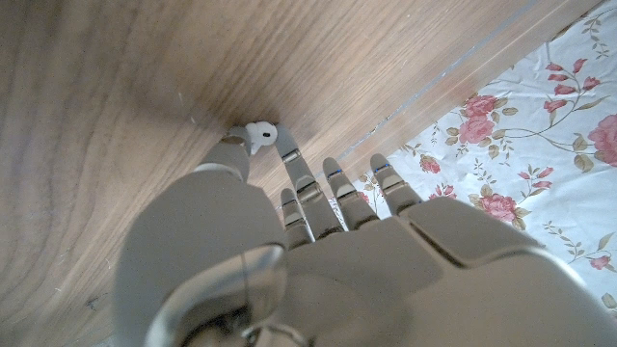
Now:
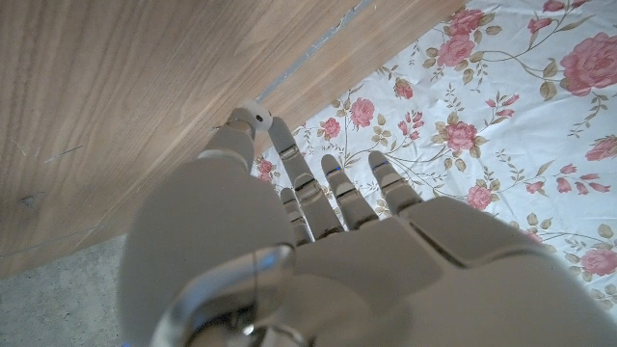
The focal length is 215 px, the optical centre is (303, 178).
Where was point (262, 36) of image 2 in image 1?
[314, 151]
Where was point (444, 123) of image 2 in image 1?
[478, 196]
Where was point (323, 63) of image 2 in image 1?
[357, 154]
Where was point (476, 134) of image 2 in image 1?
[516, 206]
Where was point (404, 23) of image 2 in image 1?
[426, 115]
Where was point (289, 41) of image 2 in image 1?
[333, 149]
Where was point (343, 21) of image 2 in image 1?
[377, 127]
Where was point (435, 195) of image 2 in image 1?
hidden
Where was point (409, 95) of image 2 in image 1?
[436, 170]
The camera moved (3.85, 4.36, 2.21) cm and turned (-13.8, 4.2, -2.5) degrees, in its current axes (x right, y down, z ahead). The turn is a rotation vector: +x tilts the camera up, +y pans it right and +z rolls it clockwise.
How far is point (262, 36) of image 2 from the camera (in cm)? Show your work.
Match in image 1: (314, 151)
Lens distortion: small, but non-square pixels can throw off triangulation
Depth ~ 21.8 cm
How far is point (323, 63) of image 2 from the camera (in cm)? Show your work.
Match in image 1: (357, 154)
Lens distortion: small, but non-square pixels can throw off triangulation
Depth ~ 33.6 cm
